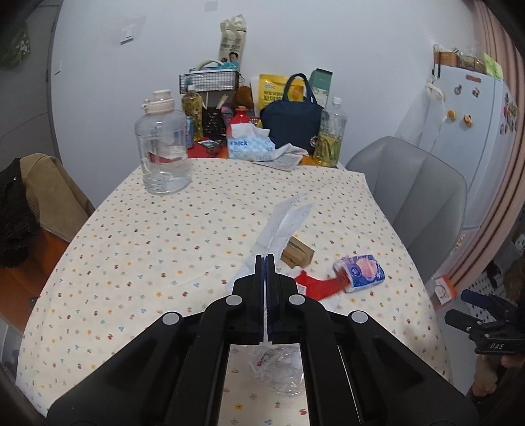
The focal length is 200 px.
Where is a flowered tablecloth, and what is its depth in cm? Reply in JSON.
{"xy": [131, 246], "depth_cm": 28.5}
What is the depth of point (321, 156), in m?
0.634
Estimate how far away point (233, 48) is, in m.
0.666
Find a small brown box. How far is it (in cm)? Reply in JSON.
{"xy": [297, 254], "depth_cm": 27.6}
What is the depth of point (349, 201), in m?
0.462
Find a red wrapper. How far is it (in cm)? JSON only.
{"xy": [316, 285], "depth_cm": 26.0}
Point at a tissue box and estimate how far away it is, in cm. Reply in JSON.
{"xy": [249, 146], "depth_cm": 56.9}
